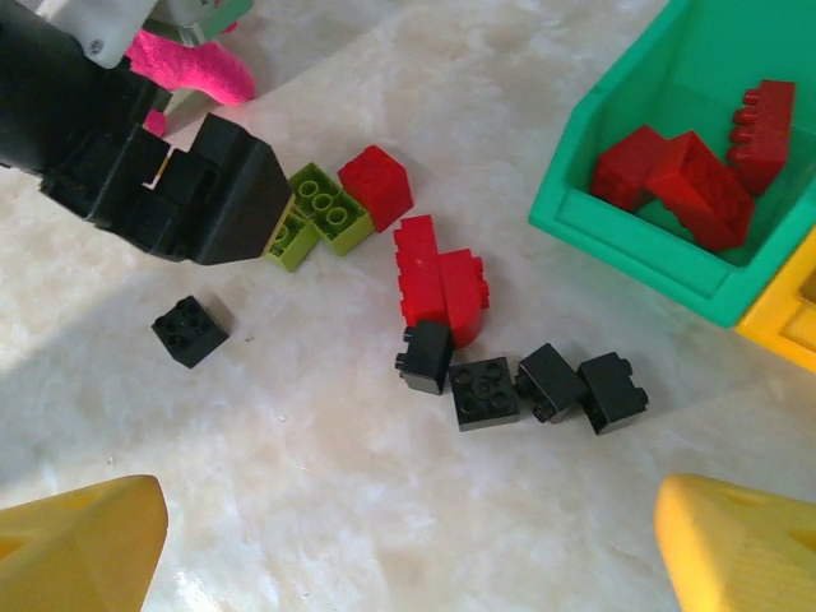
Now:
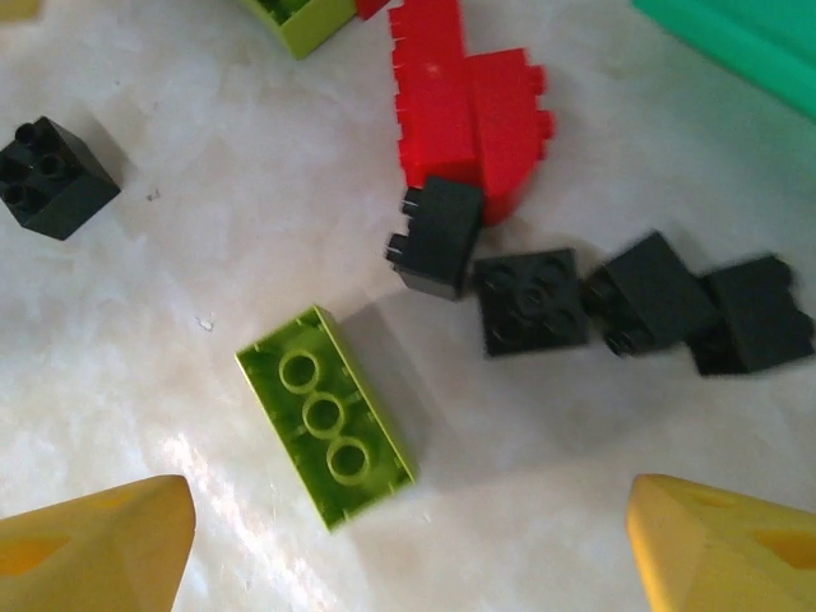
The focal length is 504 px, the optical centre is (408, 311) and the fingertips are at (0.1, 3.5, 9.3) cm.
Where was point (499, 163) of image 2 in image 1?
[457, 311]
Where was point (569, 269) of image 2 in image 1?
[504, 369]
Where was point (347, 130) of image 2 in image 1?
[370, 296]
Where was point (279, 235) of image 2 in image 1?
[329, 359]
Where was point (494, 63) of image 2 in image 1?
[453, 257]
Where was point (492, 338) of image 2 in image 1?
[460, 413]
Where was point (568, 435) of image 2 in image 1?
[515, 478]
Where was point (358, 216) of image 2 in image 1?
[378, 345]
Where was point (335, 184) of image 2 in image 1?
[363, 327]
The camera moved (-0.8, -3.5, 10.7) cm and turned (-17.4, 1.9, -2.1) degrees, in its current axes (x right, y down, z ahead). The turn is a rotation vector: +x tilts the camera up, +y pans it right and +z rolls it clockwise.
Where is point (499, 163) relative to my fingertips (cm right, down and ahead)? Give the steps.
Same point in image 1: (457, 311)
Lens distortion: small
Corrected for the turn = (457, 311) rotated by (17.4, -1.9, 2.1) degrees = (445, 155)
Parallax in x = 445 - 499 = -54 px
Pixels from centre = 445 - 408 = 37 px
Depth = (focal length * move right - pixels from centre * move ahead) / parallax = (504 * (-0.8) - 37 * 10.7) / (-54) = (-403.2 - 395.9) / (-54) = -799.1 / (-54) = 14.8 cm
Right of the camera = (x - centre x) * depth / focal length = (499 - 408) * 14.8 / 504 = 2.7 cm
Down from the camera = (y - centre y) * depth / focal length = (163 - 311) * 14.8 / 504 = -4.3 cm
From the fingertips = (right, down, depth) - fingertips = (2.7, -4.3, 14.8) - (0.1, 3.5, 9.3) = (2.6, -7.8, 5.5) cm
Would the fingertips close on that exact spot? no
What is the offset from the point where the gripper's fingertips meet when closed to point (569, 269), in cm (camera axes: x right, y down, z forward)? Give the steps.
Same point in image 1: (504, 369)
Lens distortion: small
Corrected for the turn = (504, 369) rotated by (17.4, -1.9, 2.1) degrees = (488, 218)
Parallax in x = 488 - 569 = -81 px
Pixels from centre = 488 - 408 = 80 px
Depth = (focal length * move right - pixels from centre * move ahead) / parallax = (504 * (-0.8) - 80 * 10.7) / (-81) = (-403.2 - 856) / (-81) = -1259.2 / (-81) = 15.5 cm
Right of the camera = (x - centre x) * depth / focal length = (569 - 408) * 15.5 / 504 = 5.0 cm
Down from the camera = (y - centre y) * depth / focal length = (269 - 311) * 15.5 / 504 = -1.3 cm
From the fingertips = (right, down, depth) - fingertips = (5.0, -1.3, 15.5) - (0.1, 3.5, 9.3) = (4.9, -4.8, 6.2) cm
Would the fingertips close on that exact spot? no
